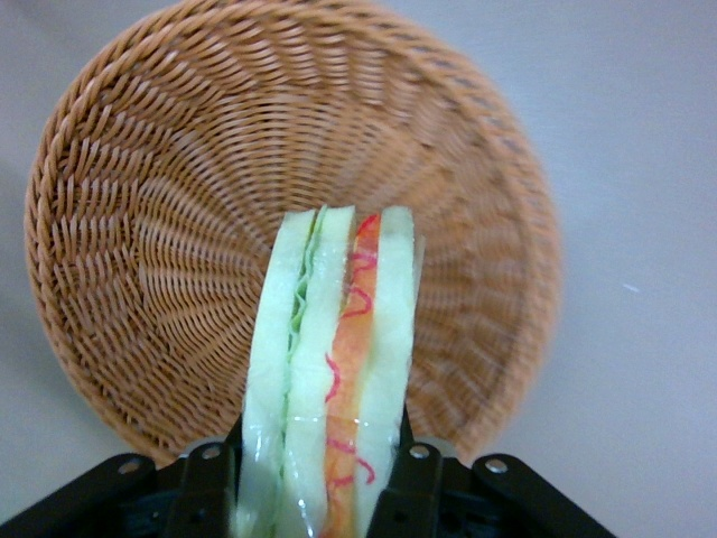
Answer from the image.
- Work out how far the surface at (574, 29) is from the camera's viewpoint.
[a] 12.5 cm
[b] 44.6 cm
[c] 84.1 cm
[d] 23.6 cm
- d
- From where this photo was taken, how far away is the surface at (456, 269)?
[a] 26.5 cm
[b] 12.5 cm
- a
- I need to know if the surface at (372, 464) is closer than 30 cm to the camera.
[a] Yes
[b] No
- a
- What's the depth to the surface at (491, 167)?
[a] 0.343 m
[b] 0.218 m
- b
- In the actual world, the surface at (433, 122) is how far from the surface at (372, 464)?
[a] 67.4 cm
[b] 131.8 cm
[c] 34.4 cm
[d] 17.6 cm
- d
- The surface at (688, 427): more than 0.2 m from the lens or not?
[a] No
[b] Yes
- b
